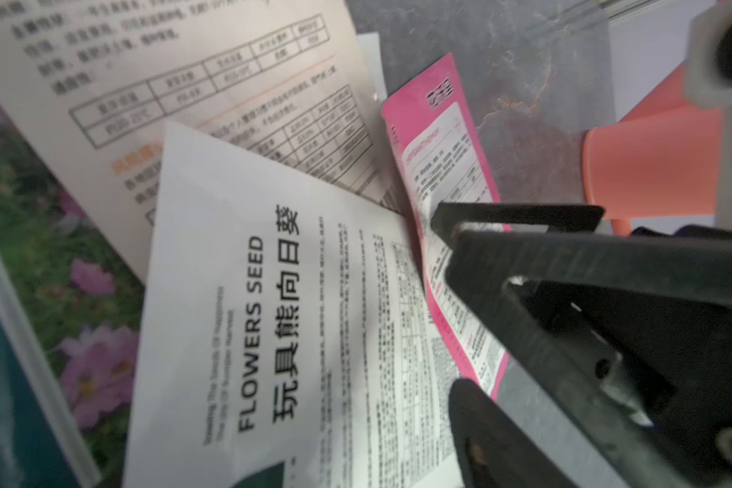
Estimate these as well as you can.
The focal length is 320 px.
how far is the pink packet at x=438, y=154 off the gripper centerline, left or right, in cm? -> right: 6cm
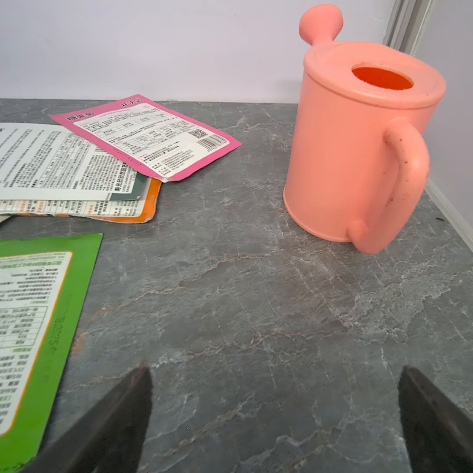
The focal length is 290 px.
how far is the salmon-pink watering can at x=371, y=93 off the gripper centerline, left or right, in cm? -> right: 6cm
